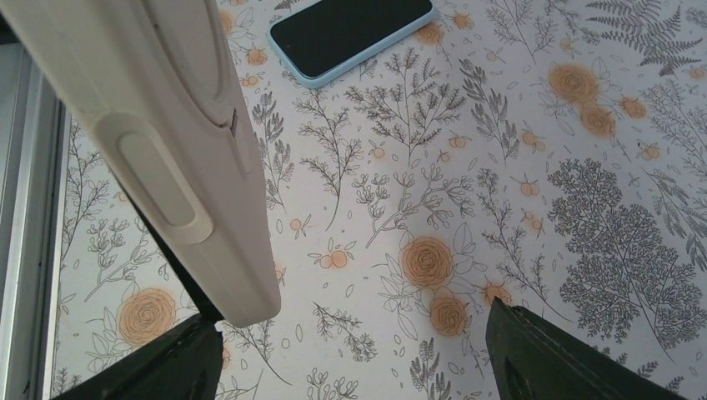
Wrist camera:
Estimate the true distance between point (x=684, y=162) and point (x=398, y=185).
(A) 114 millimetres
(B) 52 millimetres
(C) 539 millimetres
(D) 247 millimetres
(D) 247 millimetres
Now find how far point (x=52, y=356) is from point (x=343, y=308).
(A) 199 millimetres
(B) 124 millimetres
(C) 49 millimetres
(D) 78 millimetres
(A) 199 millimetres
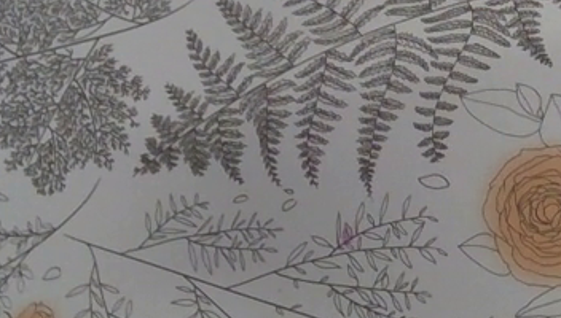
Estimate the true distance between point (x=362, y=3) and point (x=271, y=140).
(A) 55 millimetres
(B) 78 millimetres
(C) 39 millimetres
(A) 55 millimetres
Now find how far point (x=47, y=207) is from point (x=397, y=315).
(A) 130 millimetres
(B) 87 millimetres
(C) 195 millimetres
(A) 130 millimetres
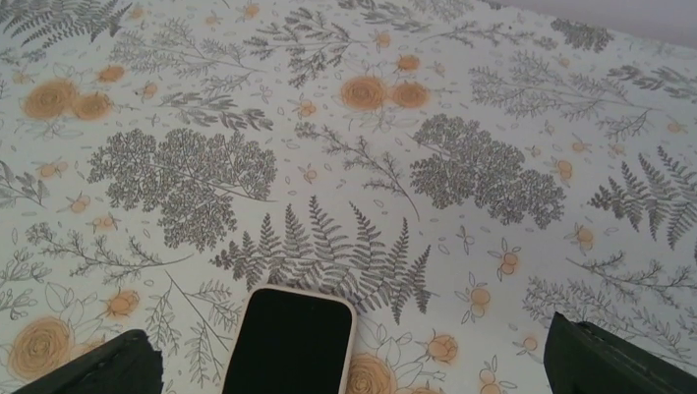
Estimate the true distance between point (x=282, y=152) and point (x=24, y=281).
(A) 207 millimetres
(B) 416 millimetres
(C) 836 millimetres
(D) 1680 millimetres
(A) 207 millimetres
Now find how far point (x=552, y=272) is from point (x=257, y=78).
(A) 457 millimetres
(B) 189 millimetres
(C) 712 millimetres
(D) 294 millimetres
(D) 294 millimetres
